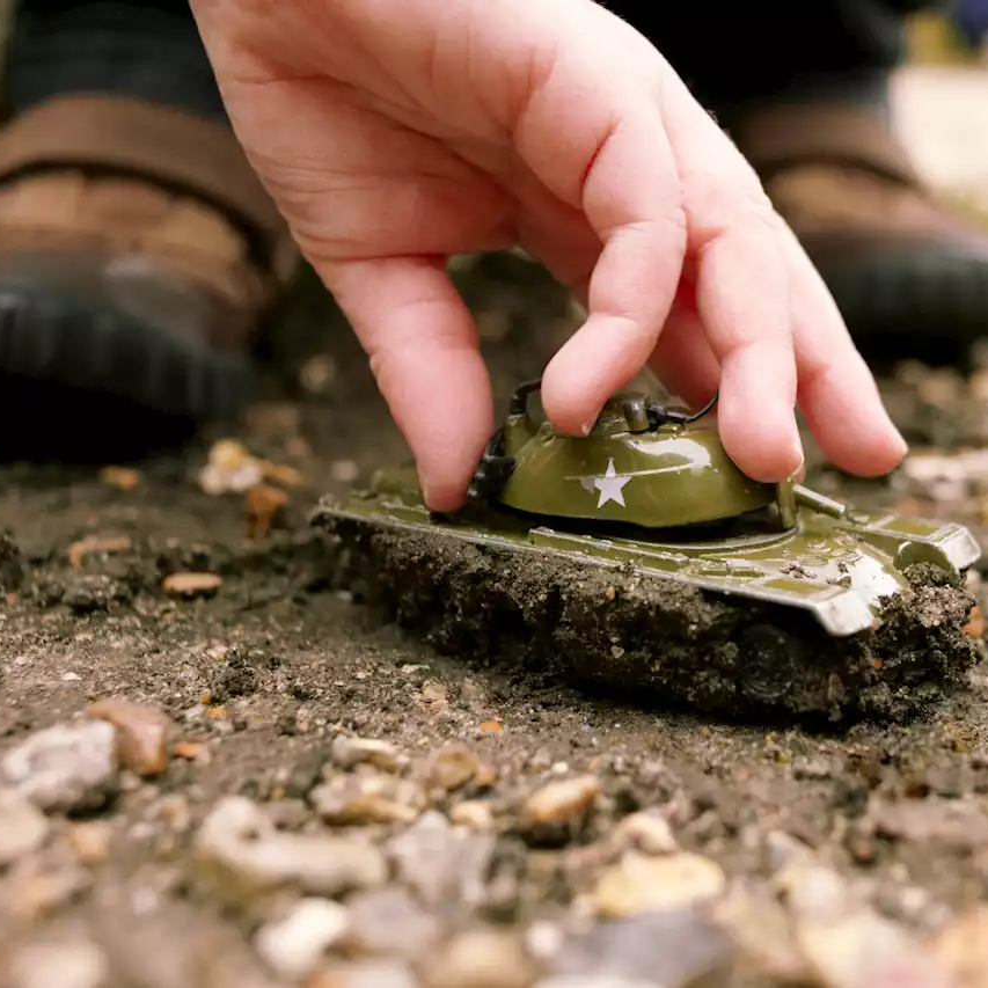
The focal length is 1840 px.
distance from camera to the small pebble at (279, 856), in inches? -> About 9.1 in
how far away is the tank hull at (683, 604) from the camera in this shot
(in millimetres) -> About 267 mm
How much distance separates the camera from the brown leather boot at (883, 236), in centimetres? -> About 43.1 cm
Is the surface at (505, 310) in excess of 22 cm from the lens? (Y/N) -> Y
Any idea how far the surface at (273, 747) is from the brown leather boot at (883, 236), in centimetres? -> About 22.2 cm
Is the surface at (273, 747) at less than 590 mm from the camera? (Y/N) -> Y
